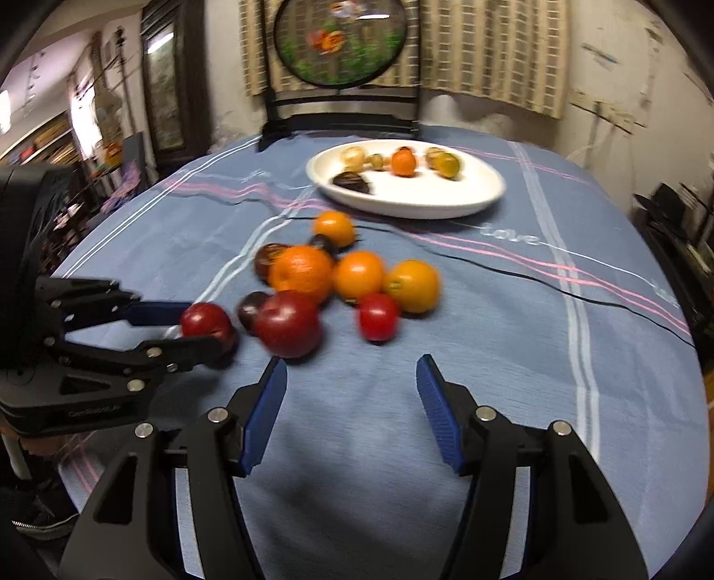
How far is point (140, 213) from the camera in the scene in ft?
1.16

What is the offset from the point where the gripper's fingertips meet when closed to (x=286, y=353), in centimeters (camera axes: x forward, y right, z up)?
(2.5, -4.0, 0.0)

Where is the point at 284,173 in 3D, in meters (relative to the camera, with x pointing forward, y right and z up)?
(0.395, -0.108, 0.185)

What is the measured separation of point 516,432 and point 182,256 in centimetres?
31.4

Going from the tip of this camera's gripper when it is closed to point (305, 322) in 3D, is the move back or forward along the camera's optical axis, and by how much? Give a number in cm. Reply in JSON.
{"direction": "forward", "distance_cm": 2.5}

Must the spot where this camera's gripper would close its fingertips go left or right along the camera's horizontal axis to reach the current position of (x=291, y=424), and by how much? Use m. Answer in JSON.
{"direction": "left", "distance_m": 0.036}

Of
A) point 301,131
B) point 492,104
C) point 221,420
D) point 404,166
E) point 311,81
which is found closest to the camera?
point 221,420

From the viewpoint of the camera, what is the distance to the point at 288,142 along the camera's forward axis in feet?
1.75

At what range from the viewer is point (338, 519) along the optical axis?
99mm

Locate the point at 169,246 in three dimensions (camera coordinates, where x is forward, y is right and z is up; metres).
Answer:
(0.274, -0.221, 0.054)

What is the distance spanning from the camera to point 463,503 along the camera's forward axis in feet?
0.33

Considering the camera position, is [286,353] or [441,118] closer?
[286,353]

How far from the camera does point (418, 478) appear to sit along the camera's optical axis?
114mm

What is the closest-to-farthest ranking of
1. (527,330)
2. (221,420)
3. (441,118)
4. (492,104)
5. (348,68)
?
(221,420)
(527,330)
(348,68)
(492,104)
(441,118)

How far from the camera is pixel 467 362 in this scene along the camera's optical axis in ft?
0.53

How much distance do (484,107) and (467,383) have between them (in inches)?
45.40

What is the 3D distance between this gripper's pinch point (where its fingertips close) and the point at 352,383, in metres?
0.03

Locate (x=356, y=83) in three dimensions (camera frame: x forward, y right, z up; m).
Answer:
(0.444, 0.007, 0.424)

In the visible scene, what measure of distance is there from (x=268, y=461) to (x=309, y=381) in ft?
0.18

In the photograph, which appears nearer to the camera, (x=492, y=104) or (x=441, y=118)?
(x=492, y=104)

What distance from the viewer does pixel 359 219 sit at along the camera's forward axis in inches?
10.99

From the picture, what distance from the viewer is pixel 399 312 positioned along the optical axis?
0.19 m

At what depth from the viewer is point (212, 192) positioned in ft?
1.21

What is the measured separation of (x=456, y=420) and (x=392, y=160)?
0.35 m

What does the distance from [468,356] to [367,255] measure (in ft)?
0.32

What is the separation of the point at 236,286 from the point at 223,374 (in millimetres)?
85

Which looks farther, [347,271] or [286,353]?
[347,271]
